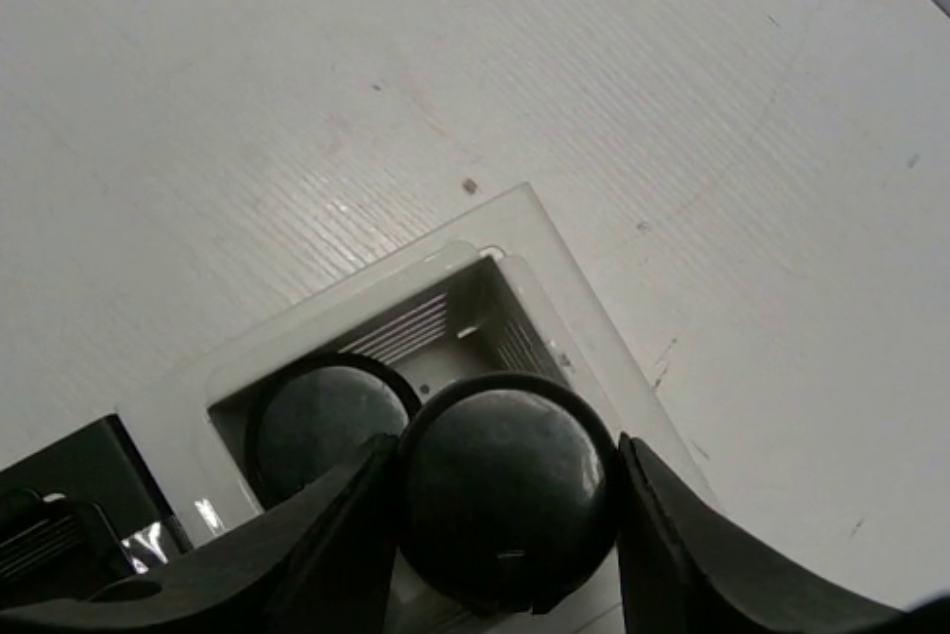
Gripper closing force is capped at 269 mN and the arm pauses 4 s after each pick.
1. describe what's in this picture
A dark gripper holds a round black object above a clear-rimmed container with another round black object in it, on a white surface with a black item off to the left.
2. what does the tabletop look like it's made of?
It looks like white-painted or white-laminated wood with a visible grain.
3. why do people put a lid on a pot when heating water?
A lid traps heat and steam, so the water boils faster and uses less energy.
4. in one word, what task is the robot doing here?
Grasping
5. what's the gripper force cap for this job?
269 mN
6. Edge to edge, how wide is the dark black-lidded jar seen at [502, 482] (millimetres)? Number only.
37
